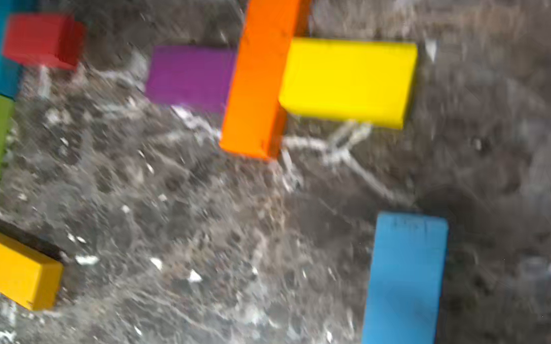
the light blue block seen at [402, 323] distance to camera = 13.2 centimetres
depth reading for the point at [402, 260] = 13.7 centimetres
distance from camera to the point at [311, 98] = 16.8 centimetres
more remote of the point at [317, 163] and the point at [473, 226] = The point at [317, 163]
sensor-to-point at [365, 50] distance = 16.1 centimetres
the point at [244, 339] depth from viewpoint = 17.4 centimetres
